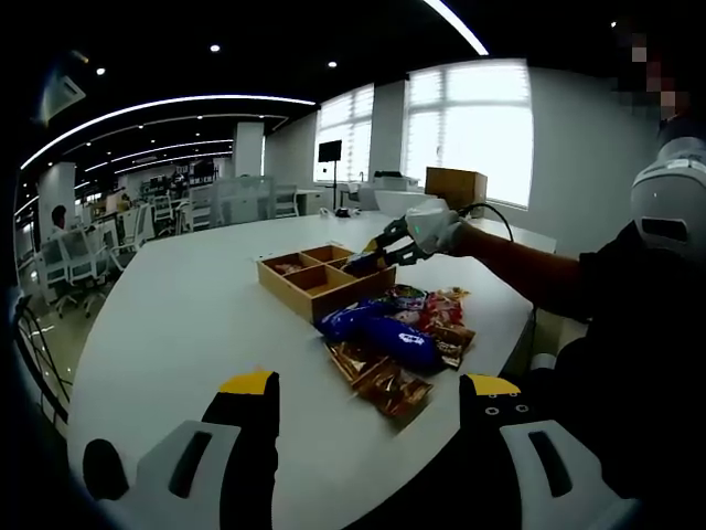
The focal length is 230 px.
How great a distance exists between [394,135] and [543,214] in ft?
7.147

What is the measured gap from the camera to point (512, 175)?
1.903 metres

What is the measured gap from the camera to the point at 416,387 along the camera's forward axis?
213mm

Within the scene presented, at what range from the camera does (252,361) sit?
247mm

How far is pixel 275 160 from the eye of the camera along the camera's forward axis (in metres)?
5.537

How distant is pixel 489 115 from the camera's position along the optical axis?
1.862 meters

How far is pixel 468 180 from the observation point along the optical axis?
161.3 centimetres

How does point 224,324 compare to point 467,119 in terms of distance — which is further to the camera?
point 467,119

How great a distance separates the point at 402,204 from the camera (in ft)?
4.530

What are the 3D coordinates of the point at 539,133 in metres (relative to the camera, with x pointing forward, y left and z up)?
(1.486, -1.704, 1.320)

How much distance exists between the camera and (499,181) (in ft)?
6.691

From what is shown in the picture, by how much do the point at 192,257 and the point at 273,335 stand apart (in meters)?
0.492

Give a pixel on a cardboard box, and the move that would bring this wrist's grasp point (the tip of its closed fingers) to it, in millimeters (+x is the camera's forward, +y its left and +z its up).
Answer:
(453, 184), offset (1586, -721, 727)

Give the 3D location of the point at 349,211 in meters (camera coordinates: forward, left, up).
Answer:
(1.272, 0.094, 0.317)

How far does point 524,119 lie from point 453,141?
0.926 metres

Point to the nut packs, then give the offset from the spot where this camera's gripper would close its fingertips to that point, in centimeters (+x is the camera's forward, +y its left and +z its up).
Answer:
(388, 387), offset (8.5, -2.5, -6.8)

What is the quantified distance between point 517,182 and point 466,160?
66.3 centimetres

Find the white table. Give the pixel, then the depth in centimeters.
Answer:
[188, 320], 29.4 centimeters

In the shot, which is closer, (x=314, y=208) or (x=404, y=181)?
(x=404, y=181)

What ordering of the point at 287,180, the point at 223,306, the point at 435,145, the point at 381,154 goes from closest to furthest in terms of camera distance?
the point at 223,306, the point at 435,145, the point at 381,154, the point at 287,180
